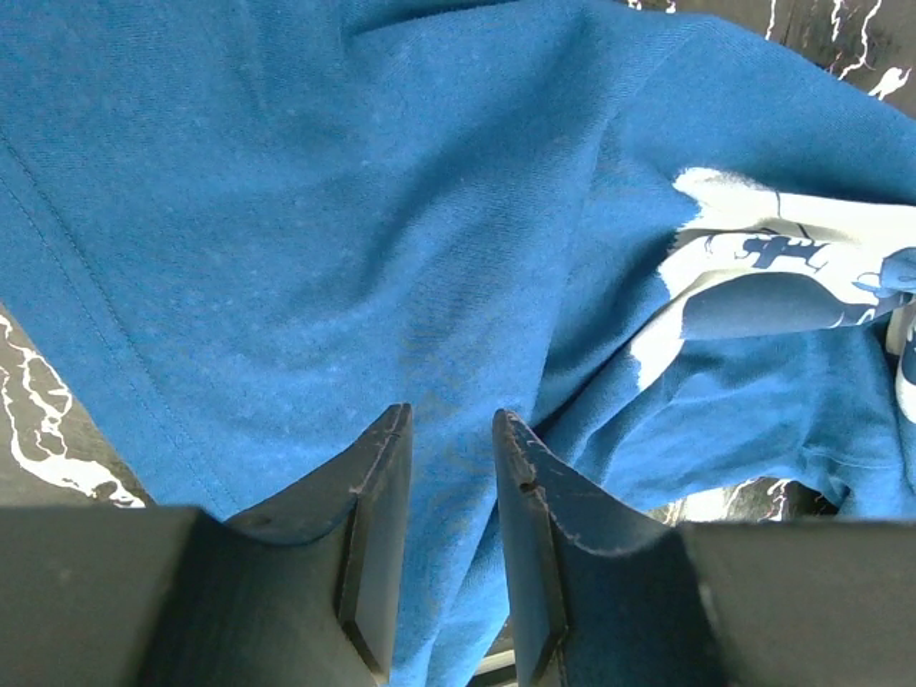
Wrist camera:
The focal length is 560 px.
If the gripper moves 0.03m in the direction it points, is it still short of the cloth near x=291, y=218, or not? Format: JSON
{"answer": true}

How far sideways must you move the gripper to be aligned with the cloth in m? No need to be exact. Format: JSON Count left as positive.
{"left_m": 0.05}

